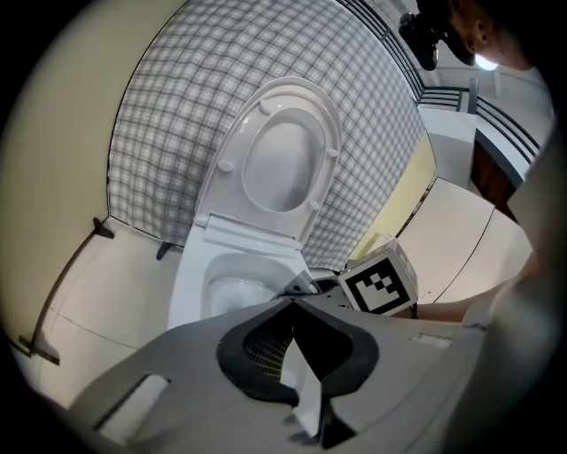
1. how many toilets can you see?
there's just one toilet.
2. What's the distance between pixel x=330, y=183 and the white toilet seen at x=190, y=285? Round it.
Somewhere around 48 cm.
3. What distance separates pixel x=196, y=282 from the camera? Round it.
Around 21 cm.
4. Find the depth of pixel x=225, y=222. Round it.
I'd say 37 cm.
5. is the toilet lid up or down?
it's up
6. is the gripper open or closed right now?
looks partly open
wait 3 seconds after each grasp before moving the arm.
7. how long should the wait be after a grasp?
the wait should be 3 seconds.
8. Depth comparison between the white toilet seen at x=190, y=285 and pixel x=337, y=224: which is farther?
That's pixel x=337, y=224.
